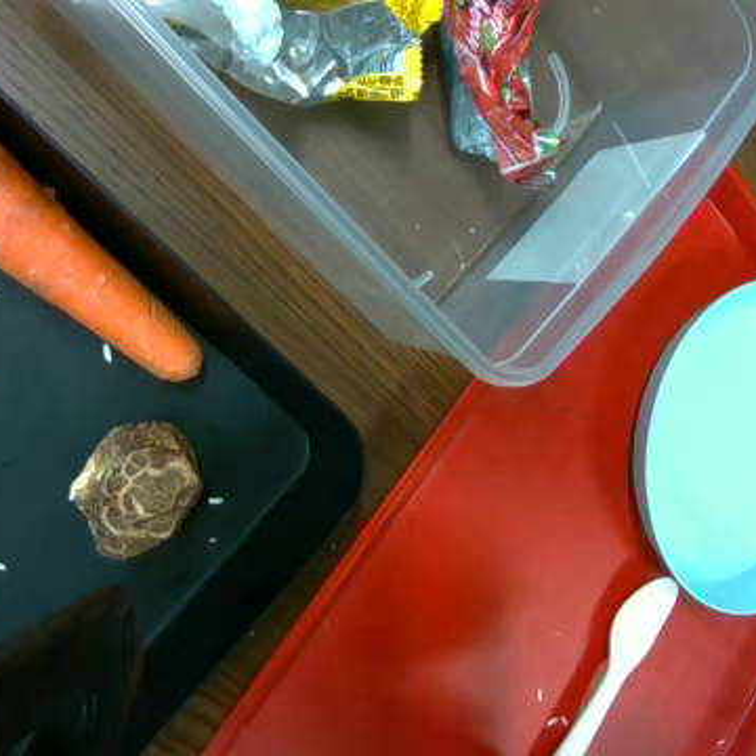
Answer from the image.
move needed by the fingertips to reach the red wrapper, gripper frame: Right by 0.8 inches, up by 1.3 inches and forward by 8.6 inches.
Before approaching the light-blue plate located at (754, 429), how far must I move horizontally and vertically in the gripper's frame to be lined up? Right by 6.4 inches and down by 5.0 inches.
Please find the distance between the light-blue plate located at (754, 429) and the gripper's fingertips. 13.4 inches.
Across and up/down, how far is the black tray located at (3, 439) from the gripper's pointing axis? Left by 6.1 inches and down by 1.7 inches.
